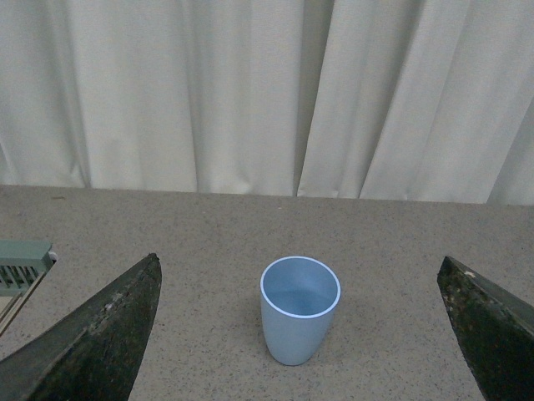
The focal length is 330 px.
Input: Guess how far the blue cup seen at (299, 321) is from the lens. Answer in a sentence.
Output: The camera is 29.9 cm from the blue cup seen at (299, 321).
Input: How long would the blue cup seen at (299, 321) be if I held it up to a ruler? Tell me briefly.
Output: Estimated 11.7 cm.
Input: How much is the width of the blue cup seen at (299, 321)? Tell me briefly.
Output: 7.2 cm, roughly.
